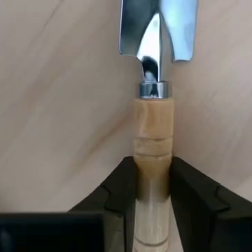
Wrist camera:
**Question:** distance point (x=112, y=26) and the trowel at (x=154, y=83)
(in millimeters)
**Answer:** It's about 29 millimeters.

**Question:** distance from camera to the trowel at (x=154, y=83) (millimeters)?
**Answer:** I'd estimate 85 millimeters.

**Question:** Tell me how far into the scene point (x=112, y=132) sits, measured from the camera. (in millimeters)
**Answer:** Roughly 99 millimeters.

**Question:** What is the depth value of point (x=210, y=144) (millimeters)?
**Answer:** I'd say 97 millimeters.

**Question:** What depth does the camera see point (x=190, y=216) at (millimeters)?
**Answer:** It's roughly 75 millimeters from the lens.

